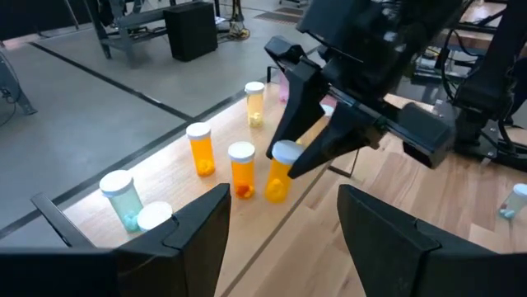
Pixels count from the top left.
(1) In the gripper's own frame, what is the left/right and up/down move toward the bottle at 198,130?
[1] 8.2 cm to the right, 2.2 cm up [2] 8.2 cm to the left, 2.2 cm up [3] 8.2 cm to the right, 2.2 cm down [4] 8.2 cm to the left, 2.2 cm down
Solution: 4
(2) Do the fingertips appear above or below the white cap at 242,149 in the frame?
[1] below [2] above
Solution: 1
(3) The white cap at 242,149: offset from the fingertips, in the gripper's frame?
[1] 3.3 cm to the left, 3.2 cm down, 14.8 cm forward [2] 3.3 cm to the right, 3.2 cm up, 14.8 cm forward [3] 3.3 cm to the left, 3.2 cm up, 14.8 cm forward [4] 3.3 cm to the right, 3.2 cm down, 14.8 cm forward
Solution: 1
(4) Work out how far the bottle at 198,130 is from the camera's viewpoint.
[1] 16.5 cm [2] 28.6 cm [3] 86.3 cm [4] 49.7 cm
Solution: 2
